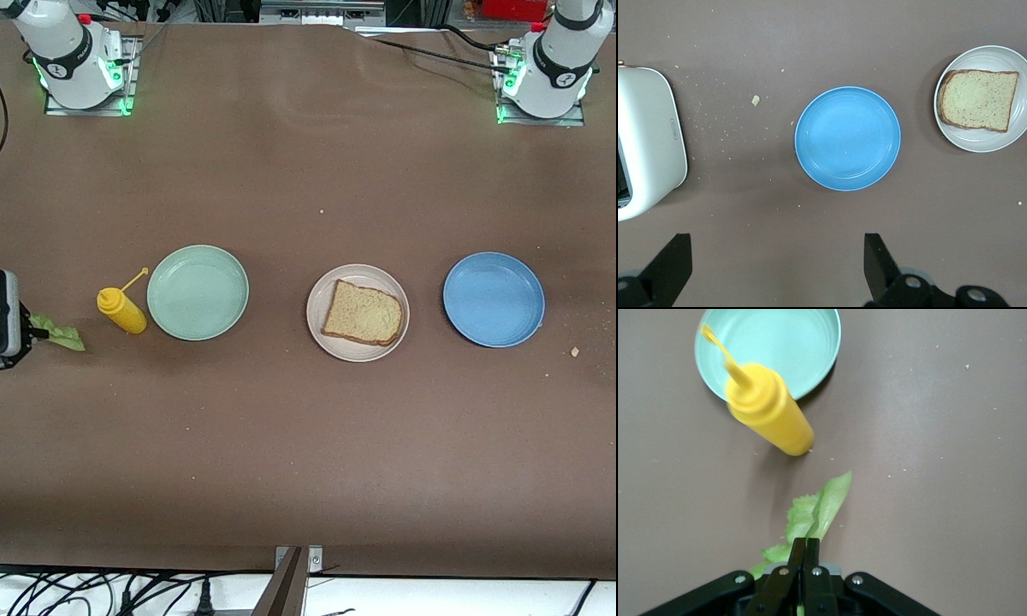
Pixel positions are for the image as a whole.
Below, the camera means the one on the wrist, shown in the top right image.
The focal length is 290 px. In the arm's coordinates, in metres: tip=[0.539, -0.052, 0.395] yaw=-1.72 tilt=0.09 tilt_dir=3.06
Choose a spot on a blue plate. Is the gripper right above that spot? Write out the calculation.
Blue plate: at (848, 138)
Going straight down, the gripper lands at: (790, 123)
Gap right in the picture: about 0.110 m
Gap up in the picture: about -0.032 m
Picture right, in the arm's axes = (cos(yaw), sin(yaw)) = (cos(-1.72), sin(-1.72)) = (-0.149, -0.989)
Picture up, in the arm's axes = (-sin(yaw), cos(yaw)) = (0.989, -0.149)
Move = gap right * picture right + gap up * picture up = 0.110 * (-0.149, -0.989) + (-0.032) * (0.989, -0.149) = (-0.048, -0.104) m
Goal = tip + move = (0.539, -0.052) + (-0.048, -0.104) = (0.491, -0.156) m
Length of the move = sqrt((-0.048)^2 + (-0.104)^2) = 0.115 m
Lined up (within 0.02 m)? 0.115 >= 0.02, so no
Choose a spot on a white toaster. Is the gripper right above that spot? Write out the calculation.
White toaster: at (644, 134)
Going straight down, the gripper lands at: (790, 123)
Gap right in the picture: about -0.207 m
Gap up in the picture: about 0.011 m, ignoring height (the point only appears below the landing spot because of the viewpoint)
Picture right, in the arm's axes = (cos(yaw), sin(yaw)) = (cos(-1.72), sin(-1.72)) = (-0.149, -0.989)
Picture up, in the arm's axes = (-sin(yaw), cos(yaw)) = (0.989, -0.149)
Move = gap right * picture right + gap up * picture up = -0.207 * (-0.149, -0.989) + 0.011 * (0.989, -0.149) = (0.042, 0.203) m
Goal = tip + move = (0.539, -0.052) + (0.042, 0.203) = (0.581, 0.151) m
Length of the move = sqrt(0.042^2 + 0.203^2) = 0.207 m
Lined up (within 0.02 m)? 0.207 >= 0.02, so no
